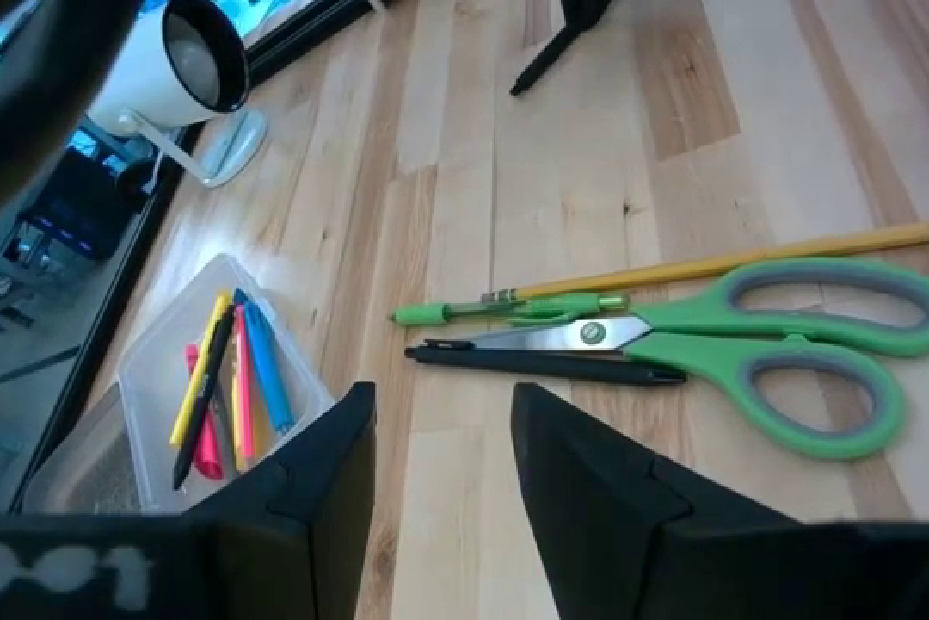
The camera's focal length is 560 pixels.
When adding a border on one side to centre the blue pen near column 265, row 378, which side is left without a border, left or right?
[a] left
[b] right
b
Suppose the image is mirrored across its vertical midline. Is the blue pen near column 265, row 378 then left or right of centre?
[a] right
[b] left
a
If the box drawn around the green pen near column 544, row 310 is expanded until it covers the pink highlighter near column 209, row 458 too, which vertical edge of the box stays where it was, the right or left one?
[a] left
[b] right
b
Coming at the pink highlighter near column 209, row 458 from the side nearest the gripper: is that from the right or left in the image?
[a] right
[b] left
a
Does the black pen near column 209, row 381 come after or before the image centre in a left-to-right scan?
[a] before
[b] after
a
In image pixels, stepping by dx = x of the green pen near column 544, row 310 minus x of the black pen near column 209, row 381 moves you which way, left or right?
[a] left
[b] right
b
